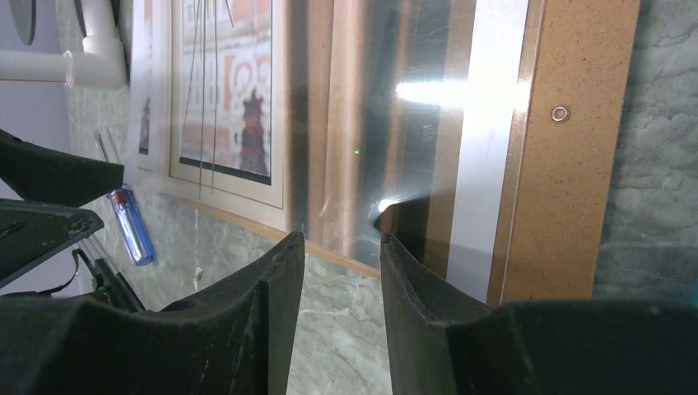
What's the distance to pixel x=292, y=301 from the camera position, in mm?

Roughly 119 mm.

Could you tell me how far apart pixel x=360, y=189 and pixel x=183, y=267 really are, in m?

It comes to 0.248 m.

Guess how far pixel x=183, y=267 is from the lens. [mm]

About 333 mm from the camera.

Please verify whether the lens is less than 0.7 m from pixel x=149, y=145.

yes

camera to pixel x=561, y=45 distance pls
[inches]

The depth is 4.0 in.

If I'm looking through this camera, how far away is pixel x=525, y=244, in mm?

115 mm or so.

